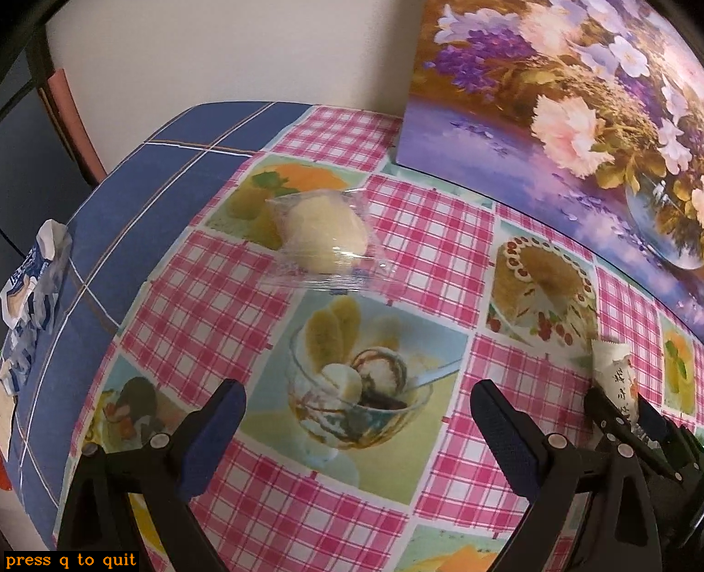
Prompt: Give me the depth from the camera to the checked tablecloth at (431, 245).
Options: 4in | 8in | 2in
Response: 8in

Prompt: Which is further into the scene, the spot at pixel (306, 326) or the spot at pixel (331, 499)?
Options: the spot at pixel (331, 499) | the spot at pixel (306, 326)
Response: the spot at pixel (306, 326)

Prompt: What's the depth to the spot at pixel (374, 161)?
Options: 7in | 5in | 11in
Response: 11in

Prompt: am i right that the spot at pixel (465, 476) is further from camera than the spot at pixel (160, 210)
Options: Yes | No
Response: No

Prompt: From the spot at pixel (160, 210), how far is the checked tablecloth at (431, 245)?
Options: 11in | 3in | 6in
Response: 11in

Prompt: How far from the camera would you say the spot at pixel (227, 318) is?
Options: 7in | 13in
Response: 7in

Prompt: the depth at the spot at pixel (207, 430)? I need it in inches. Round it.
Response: 3in.

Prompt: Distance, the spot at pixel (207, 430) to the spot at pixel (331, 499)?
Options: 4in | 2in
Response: 4in

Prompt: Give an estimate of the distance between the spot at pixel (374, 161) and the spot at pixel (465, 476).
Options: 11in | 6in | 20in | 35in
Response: 11in

